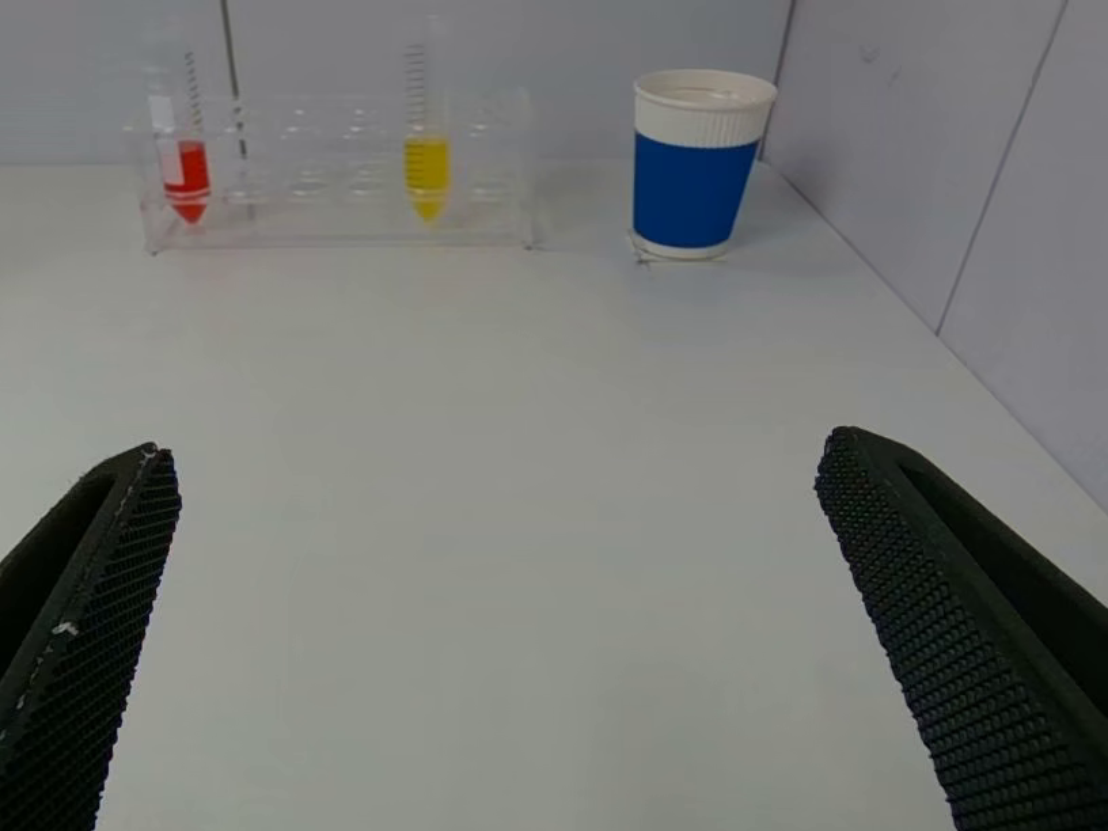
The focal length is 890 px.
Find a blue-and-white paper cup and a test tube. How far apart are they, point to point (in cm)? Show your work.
Blue-and-white paper cup: at (698, 106), depth ≈ 46.3 cm
Test tube: at (427, 99), depth ≈ 65.2 cm
Offset across the image ≈ 16.9 cm
Depth offset = 65.2 - 46.3 = 18.9 cm
Straight-line distance = sqrt(offset across the image^2 + depth offset^2) = sqrt(16.9^2 + 18.9^2) = 25.4 cm
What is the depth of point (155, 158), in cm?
52.0
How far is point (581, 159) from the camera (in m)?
0.673
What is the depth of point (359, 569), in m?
0.319
